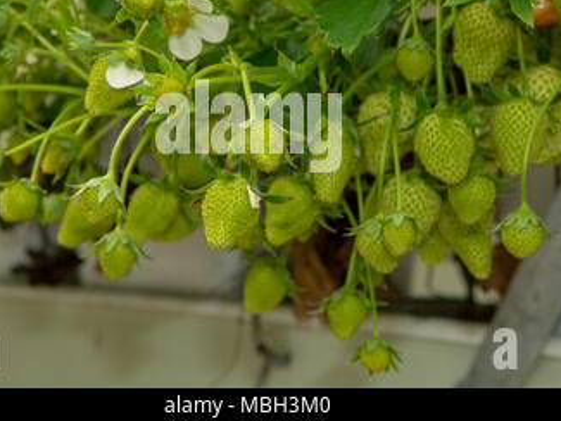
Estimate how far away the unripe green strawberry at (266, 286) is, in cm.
44.5
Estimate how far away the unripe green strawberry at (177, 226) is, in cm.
43.6
